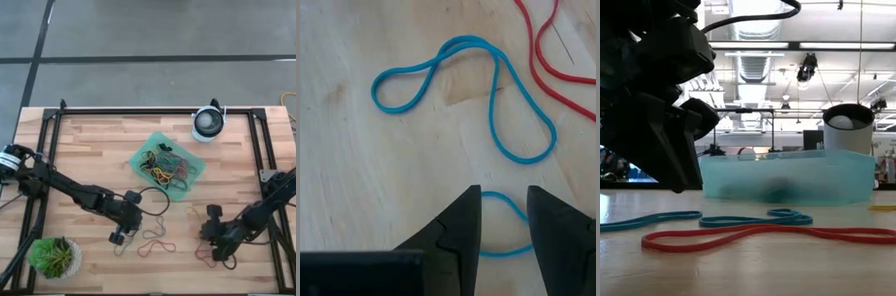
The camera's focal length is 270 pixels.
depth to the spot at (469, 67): 152 mm.
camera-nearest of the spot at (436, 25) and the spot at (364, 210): The spot at (364, 210).
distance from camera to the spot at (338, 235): 134 mm.
